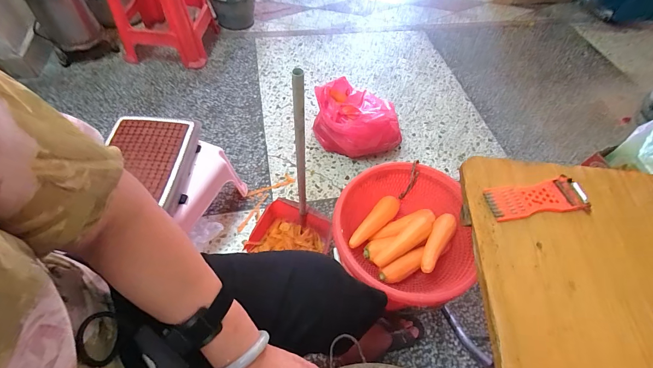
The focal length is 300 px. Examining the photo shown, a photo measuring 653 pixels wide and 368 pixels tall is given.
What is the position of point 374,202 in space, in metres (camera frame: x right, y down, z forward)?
(0.139, 0.053, 0.873)

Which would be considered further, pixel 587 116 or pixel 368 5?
pixel 368 5

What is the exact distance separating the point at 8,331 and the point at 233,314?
0.209 m

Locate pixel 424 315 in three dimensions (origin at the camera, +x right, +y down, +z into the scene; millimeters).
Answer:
(307, 411, 952)

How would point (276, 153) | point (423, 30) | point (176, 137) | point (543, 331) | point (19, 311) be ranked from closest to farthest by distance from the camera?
point (19, 311) < point (543, 331) < point (176, 137) < point (276, 153) < point (423, 30)

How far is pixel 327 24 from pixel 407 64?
577 mm

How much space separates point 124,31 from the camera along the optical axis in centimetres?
139.8

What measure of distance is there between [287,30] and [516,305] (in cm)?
179.2

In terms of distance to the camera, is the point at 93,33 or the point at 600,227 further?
the point at 93,33

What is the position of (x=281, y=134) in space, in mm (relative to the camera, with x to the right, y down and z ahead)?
(-197, -216, 1344)

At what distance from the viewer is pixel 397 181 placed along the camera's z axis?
0.844 metres

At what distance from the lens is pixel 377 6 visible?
1981 mm

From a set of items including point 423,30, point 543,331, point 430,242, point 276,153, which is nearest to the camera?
point 543,331

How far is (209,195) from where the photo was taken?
0.945 meters

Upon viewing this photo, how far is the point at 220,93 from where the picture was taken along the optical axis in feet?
4.800

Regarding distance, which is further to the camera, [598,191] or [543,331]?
[598,191]

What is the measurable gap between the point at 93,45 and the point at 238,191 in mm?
1098

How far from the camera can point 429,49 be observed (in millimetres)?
1816

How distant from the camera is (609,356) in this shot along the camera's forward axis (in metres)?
0.395

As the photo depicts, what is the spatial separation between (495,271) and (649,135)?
1014mm

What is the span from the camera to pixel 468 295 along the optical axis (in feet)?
3.259

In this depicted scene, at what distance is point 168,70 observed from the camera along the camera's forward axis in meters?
1.510

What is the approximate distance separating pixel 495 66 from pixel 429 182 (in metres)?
1.293
